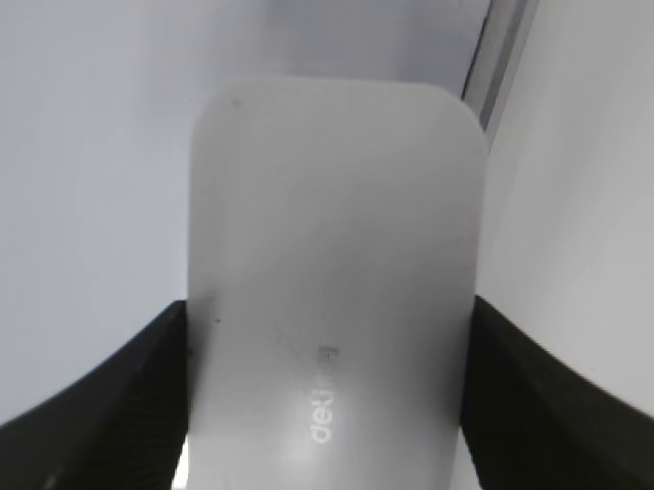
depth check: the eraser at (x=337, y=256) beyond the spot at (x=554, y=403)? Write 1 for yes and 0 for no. 1
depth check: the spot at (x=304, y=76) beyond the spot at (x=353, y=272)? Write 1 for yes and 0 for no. 1
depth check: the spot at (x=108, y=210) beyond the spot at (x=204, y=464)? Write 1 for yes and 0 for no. 1
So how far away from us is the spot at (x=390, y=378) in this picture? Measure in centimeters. I'd estimate 10.5 cm.
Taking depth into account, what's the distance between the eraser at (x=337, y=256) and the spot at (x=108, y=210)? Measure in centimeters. Roughly 14.3 cm in a straight line.
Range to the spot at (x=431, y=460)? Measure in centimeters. Around 10.8 cm.
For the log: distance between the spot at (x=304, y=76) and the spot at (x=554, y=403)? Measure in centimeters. It comes to 15.4 cm.
